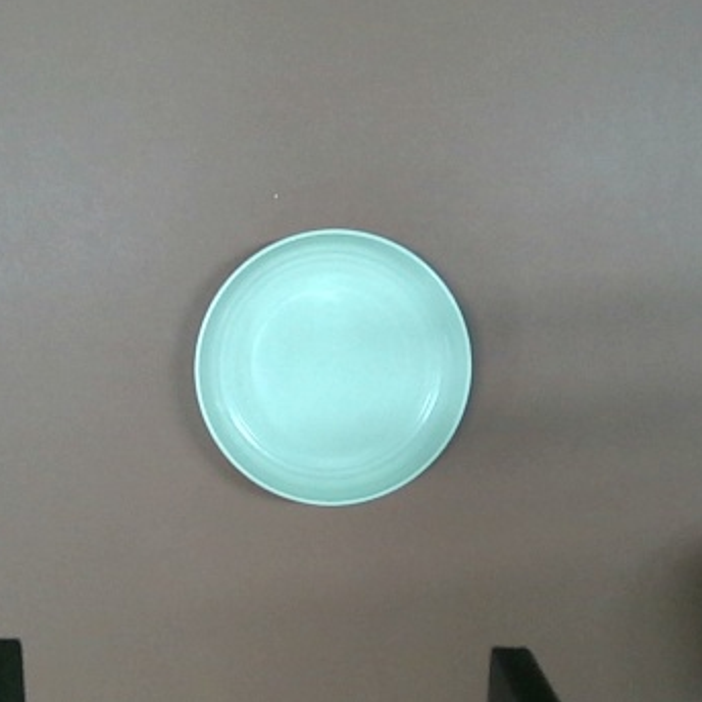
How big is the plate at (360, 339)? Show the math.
Physical size ≈ 18.7 cm
Edge pixels: (235, 465), (431, 269)
Size in the image = √((431 - 235)² + (465 - 269)²) = 277 px
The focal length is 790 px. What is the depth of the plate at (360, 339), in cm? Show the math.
Depth = focal length × physical size / size in the image = 790 × 18.7 / 277 = 53.3 cm
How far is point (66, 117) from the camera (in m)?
0.519
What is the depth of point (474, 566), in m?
0.571
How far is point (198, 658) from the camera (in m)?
0.581
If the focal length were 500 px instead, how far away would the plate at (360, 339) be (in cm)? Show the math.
Depth = focal length × physical size / size in the image = 500 × 18.7 / 277 = 33.8 cm
